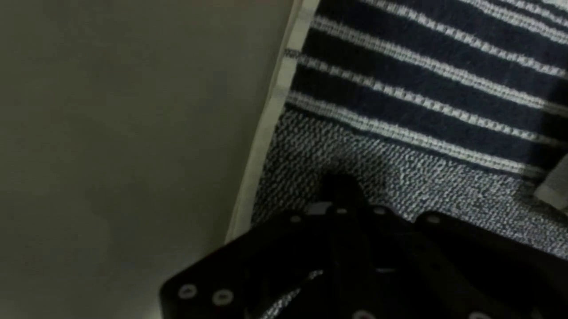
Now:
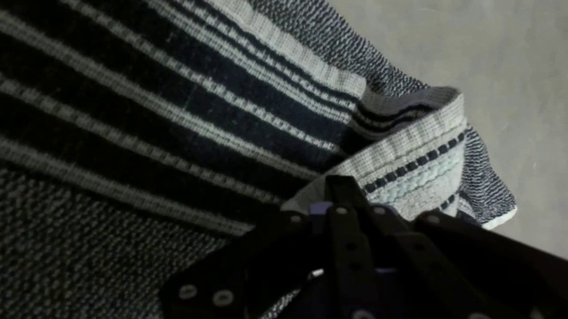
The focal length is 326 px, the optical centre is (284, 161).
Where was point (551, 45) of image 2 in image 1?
out of view
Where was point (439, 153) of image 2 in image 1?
out of view
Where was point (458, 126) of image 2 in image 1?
out of view
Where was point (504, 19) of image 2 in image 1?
out of view
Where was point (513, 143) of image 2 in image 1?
out of view
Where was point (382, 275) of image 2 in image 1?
on the gripper
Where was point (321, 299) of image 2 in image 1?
on the gripper
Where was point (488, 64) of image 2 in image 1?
out of view
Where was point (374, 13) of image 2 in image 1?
out of view
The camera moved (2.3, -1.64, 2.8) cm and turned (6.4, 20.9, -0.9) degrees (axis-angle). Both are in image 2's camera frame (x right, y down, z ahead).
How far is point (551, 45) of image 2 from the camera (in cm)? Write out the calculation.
In image 1: out of view, so can't triangulate
Depth ≈ 41.3 cm
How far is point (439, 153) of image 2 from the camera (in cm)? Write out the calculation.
In image 1: out of view, so can't triangulate
Depth ≈ 18.0 cm
